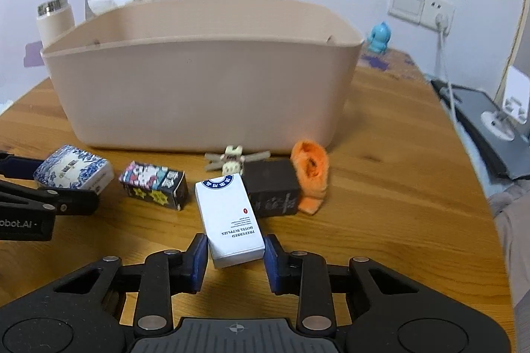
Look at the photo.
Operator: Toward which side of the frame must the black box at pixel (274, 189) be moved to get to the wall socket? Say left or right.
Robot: Right
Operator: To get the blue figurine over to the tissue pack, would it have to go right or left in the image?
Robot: Left
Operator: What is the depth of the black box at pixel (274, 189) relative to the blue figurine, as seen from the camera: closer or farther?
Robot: Closer
